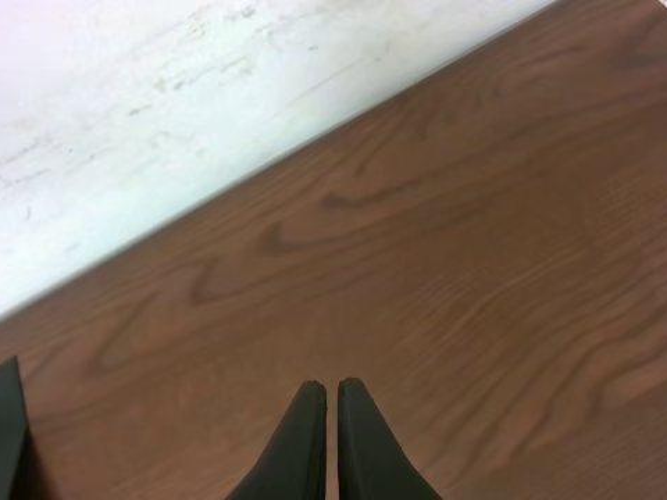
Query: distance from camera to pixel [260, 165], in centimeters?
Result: 49.9cm or so.
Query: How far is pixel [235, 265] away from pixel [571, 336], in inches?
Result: Estimated: 12.5in.
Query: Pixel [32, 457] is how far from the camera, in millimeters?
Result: Pixel [32, 457] sits about 449mm away.
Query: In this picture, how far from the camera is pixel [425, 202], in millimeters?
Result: Close to 441mm.
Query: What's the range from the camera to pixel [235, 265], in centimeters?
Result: Close to 46.6cm.
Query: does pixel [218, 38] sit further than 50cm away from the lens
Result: No.
